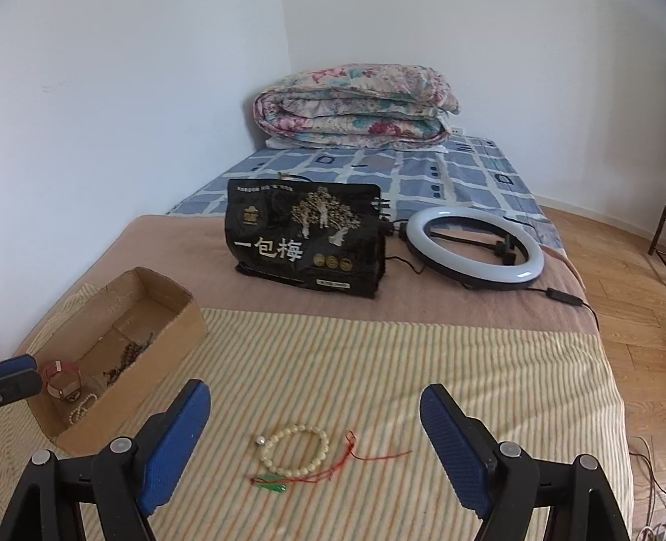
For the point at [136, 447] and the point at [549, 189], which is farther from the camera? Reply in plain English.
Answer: Comparing the point at [549, 189] and the point at [136, 447], the more distant object is the point at [549, 189].
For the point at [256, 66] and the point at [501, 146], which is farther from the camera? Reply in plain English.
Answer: Comparing the point at [501, 146] and the point at [256, 66], the more distant object is the point at [501, 146].
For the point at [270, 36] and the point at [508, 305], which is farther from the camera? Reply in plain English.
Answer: Comparing the point at [508, 305] and the point at [270, 36], the more distant object is the point at [270, 36].
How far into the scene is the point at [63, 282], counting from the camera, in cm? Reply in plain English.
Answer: The depth of the point at [63, 282] is 48.1 centimetres.
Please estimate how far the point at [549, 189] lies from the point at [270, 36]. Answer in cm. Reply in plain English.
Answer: The distance of the point at [549, 189] from the point at [270, 36] is about 158.6 centimetres.
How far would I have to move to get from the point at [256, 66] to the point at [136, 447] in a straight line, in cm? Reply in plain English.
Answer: Taking depth into account, the point at [256, 66] and the point at [136, 447] are 139.3 centimetres apart.
